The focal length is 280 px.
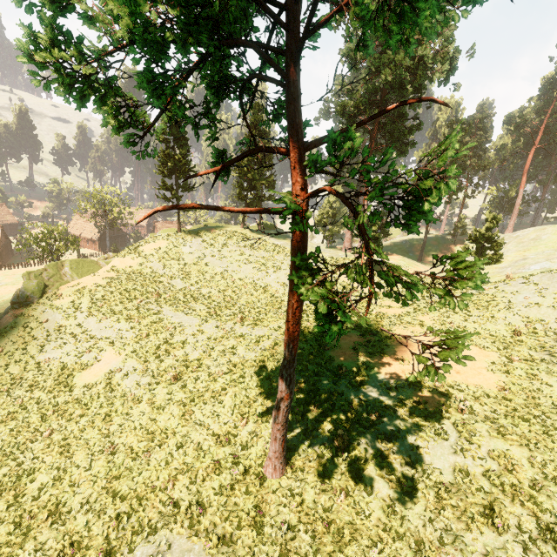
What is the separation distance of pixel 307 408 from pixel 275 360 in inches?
147

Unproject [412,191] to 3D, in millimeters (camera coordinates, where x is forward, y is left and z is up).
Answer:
(5250, -2518, 1649)

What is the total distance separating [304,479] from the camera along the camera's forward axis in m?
10.5

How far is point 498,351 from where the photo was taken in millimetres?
16969

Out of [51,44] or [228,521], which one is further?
[228,521]

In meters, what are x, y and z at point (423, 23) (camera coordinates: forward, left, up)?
(3.78, -1.97, 3.45)

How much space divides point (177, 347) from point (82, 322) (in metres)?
9.09

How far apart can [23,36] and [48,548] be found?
14.5 m

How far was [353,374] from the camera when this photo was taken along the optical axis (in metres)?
15.1

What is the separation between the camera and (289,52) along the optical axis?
5.72 m

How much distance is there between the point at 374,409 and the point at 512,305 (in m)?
15.4

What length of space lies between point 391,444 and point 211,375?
9.75 metres

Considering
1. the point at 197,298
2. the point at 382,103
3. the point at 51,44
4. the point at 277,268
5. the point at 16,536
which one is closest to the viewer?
the point at 51,44

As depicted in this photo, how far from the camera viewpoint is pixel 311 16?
484 centimetres

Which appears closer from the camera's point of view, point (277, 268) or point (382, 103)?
point (277, 268)

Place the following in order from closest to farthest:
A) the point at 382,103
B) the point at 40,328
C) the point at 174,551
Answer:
the point at 174,551, the point at 40,328, the point at 382,103

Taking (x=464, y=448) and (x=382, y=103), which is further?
(x=382, y=103)

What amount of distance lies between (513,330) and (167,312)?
84.0 ft

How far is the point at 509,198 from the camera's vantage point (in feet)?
204

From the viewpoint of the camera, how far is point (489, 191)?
61.5 metres

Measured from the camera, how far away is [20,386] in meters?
17.6

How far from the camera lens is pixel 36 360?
19.3m

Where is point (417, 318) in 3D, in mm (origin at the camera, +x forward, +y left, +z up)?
(21266, -10600, -3024)
